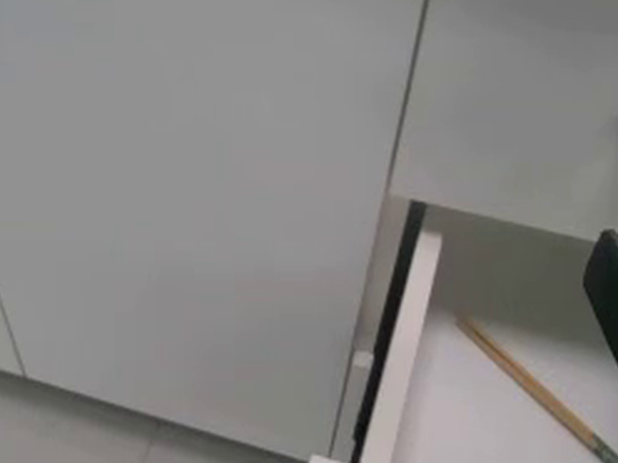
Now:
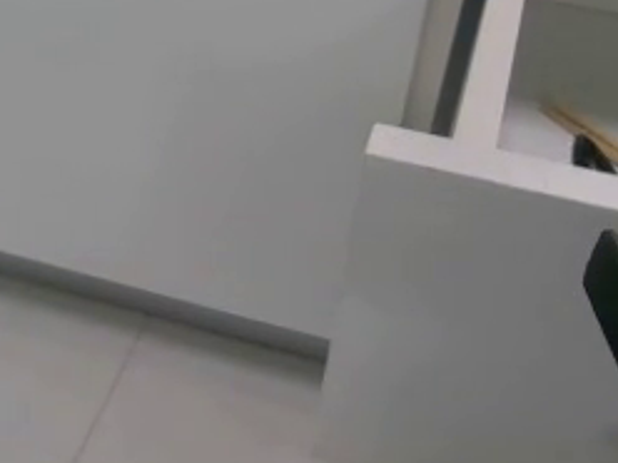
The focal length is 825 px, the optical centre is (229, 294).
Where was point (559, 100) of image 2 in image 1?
[469, 317]
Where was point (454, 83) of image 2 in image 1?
[392, 312]
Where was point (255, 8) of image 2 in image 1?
[243, 257]
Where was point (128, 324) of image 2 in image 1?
[139, 432]
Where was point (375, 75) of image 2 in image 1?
[333, 304]
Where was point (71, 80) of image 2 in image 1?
[101, 283]
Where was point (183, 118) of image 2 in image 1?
[188, 314]
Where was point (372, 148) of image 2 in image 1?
out of view
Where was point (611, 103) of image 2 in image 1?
[513, 314]
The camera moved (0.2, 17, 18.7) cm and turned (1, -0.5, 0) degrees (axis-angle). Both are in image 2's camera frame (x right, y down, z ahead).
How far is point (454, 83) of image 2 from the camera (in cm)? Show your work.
Same point in image 1: (392, 312)
Lens distortion: small
Without the rotation = (392, 312) rotated by (-1, 0.5, 0) degrees = (400, 326)
Parallax in y = 326 - 83 = 243 px
Pixels from centre = 326 - 294 = 32 px
Depth = (focal length * move down - pixels from centre * move ahead) / parallax = (825 * 17 - 32 * 18.7) / 243 = (14025 - 598.4) / 243 = 13426.6 / 243 = 55.3 cm
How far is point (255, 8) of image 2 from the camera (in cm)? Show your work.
Same point in image 1: (243, 257)
Lens distortion: small
Without the rotation = (243, 257) rotated by (-1, 0.5, 0) degrees = (250, 271)
Parallax in y = 271 - 8 = 263 px
Pixels from centre = 271 - 294 = -23 px
Depth = (focal length * move down - pixels from centre * move ahead) / parallax = (825 * 17 - (-23) * 18.7) / 263 = (14025 - (-430.1)) / 263 = 14455.1 / 263 = 55.0 cm
